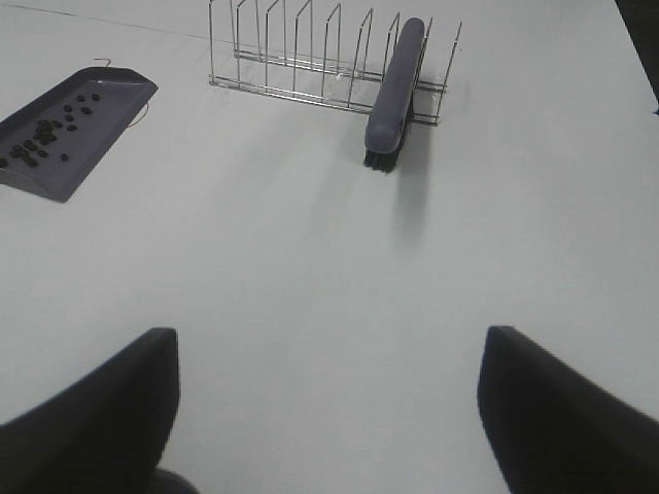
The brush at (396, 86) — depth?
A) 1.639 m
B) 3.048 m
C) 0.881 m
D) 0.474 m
D

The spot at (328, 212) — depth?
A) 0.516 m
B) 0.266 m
A

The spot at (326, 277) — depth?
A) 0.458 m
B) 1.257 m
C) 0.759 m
A

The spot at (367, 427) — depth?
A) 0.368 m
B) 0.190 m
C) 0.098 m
A

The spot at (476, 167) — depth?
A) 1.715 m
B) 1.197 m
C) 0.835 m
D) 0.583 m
D

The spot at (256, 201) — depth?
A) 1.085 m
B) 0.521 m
B

